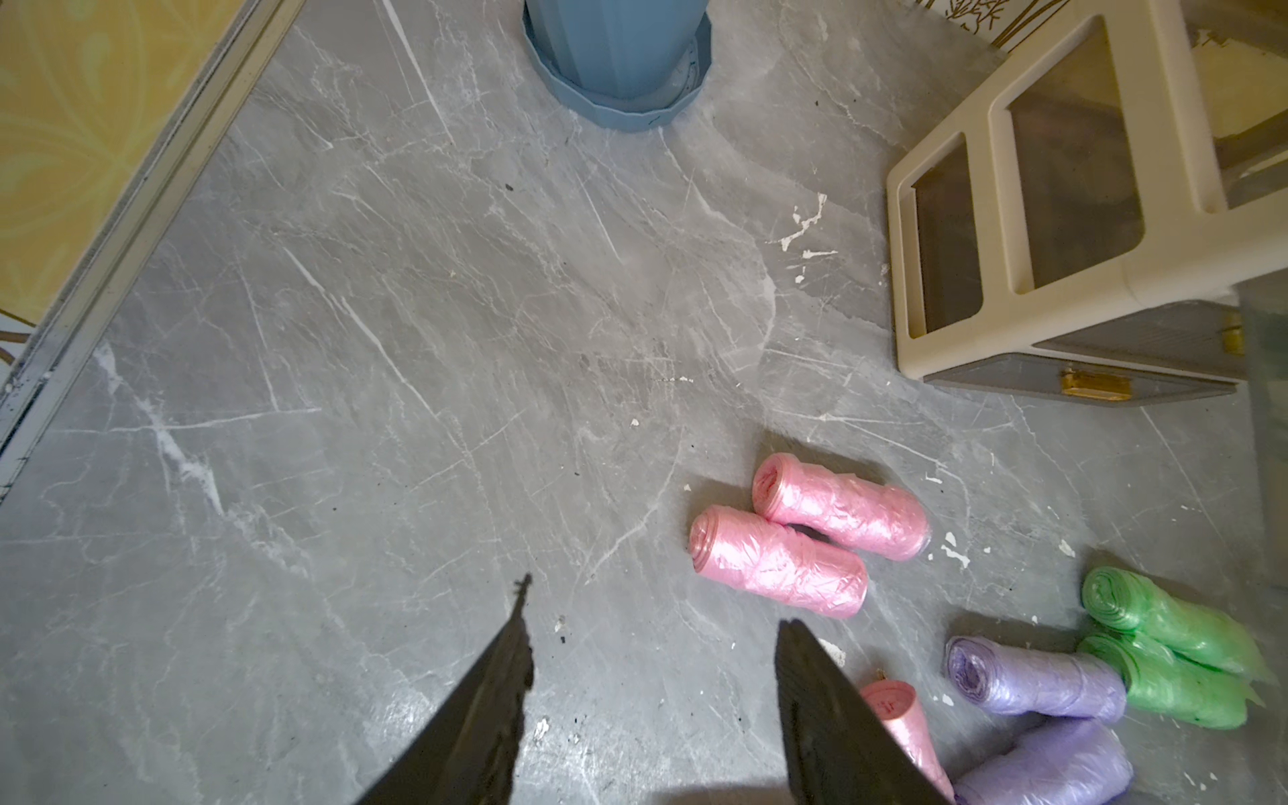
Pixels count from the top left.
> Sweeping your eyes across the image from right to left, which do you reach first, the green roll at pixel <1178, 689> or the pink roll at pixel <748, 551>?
the green roll
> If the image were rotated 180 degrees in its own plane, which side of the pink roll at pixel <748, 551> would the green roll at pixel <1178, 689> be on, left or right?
left
